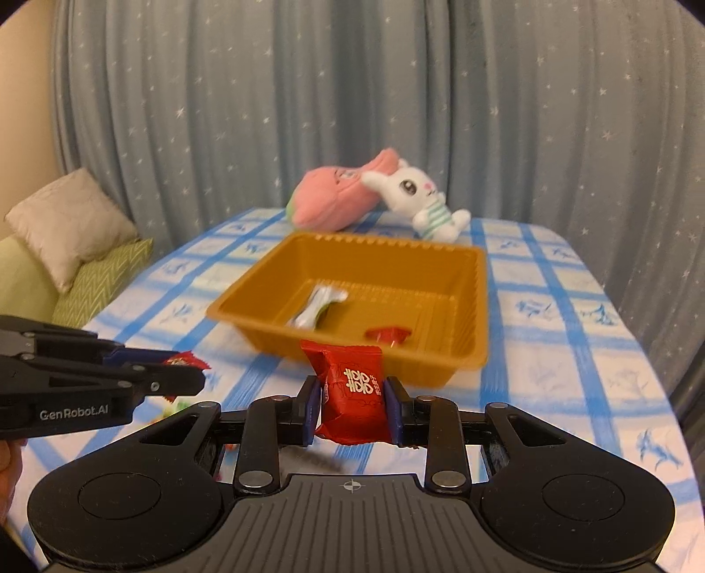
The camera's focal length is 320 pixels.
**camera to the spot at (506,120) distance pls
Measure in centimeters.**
60.0

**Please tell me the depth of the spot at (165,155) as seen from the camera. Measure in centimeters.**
89.2

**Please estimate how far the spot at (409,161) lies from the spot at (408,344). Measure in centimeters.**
50.5

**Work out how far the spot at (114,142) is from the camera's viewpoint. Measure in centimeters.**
92.3

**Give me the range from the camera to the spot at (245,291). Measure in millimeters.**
363

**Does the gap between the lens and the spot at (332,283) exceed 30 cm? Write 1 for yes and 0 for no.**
1

